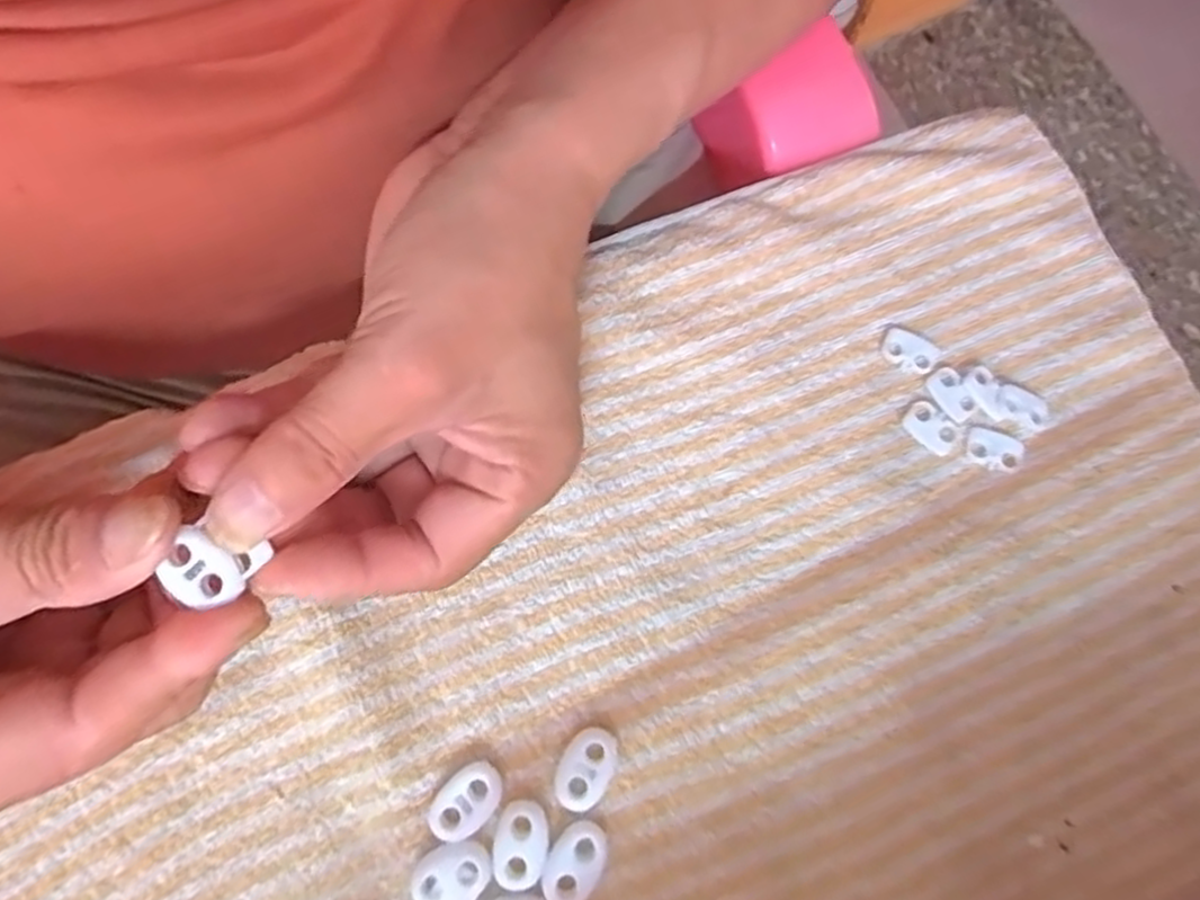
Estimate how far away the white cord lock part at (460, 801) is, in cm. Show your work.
Edge pixels: (497, 770), (433, 835)
Actual span ~ 2.6 cm
Span in the image = sqrt((497 - 433)**2 + (835 - 770)**2) = 91 px
Focal length ~ 790 px
Depth = focal length * actual span / span in the image = 790 * 2.6 / 91 = 22.6 cm
